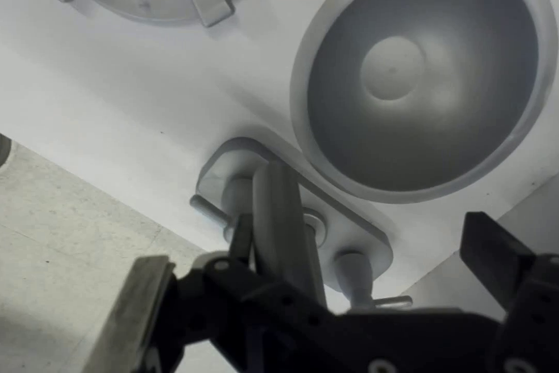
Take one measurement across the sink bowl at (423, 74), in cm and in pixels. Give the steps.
Real size ≈ 15.9 cm
Opposite edges: (291, 101), (544, 101)
Size in pixels = 544 - 291 = 253 px
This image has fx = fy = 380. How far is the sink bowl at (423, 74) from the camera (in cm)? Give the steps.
Distance = focal length × real size / size in pixels = 380 × 15.9 / 253 = 23.9 cm
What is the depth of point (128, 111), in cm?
24.2
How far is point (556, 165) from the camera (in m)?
0.267
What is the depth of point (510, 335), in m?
0.076
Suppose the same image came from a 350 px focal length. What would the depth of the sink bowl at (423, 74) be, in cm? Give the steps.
Distance = focal length × real size / size in pixels = 350 × 15.9 / 253 = 22.0 cm
